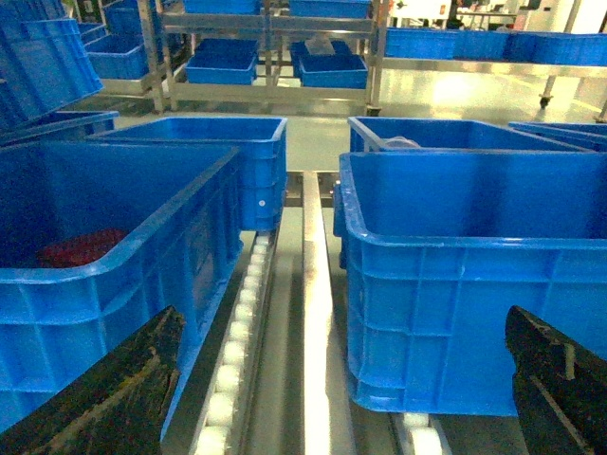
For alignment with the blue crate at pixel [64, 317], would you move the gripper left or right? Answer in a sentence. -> The side of the gripper that the blue crate at pixel [64, 317] is on is the left.
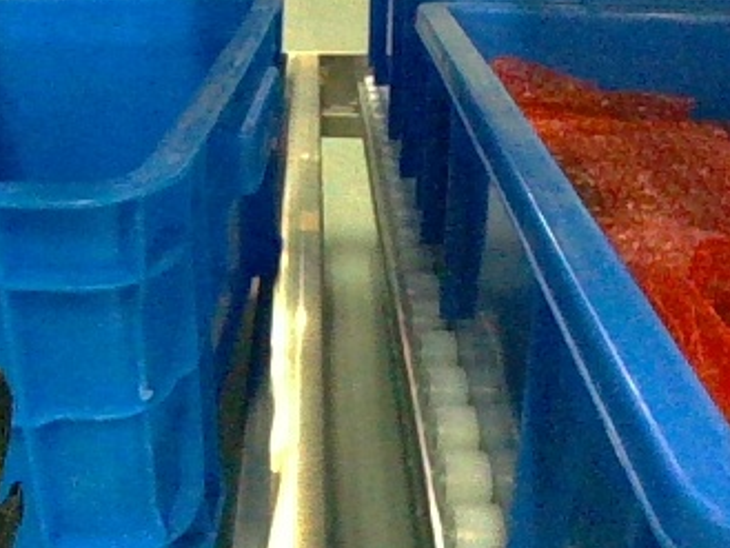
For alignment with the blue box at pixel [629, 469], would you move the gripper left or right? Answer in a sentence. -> The side of the gripper that the blue box at pixel [629, 469] is on is the right.
